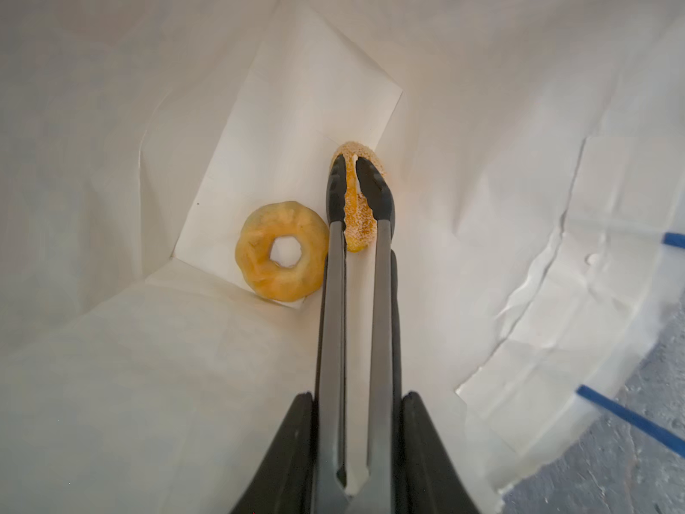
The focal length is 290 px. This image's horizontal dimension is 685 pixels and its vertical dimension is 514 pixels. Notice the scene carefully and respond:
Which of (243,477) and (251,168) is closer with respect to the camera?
(243,477)

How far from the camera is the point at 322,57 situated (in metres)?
0.26

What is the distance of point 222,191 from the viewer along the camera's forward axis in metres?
0.28

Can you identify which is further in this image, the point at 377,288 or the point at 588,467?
the point at 588,467

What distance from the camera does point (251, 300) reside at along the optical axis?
0.27 meters

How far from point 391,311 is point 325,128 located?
228 millimetres

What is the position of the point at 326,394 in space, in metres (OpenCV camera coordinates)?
(-0.004, 0.038, 0.087)

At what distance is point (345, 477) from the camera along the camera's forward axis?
0.08m

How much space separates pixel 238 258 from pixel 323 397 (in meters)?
0.21

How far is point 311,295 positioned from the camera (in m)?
0.28

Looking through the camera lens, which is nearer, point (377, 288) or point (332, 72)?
point (377, 288)

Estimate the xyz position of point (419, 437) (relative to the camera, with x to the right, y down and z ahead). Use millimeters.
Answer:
(20, 43, 74)

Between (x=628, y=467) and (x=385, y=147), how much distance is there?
0.30 metres

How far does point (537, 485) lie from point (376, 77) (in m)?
0.35

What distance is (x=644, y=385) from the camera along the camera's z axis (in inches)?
7.62

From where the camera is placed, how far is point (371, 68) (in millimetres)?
265

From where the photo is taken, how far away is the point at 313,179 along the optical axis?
11.35 inches

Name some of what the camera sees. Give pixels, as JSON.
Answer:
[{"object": "ring doughnut", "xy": [280, 254]}]
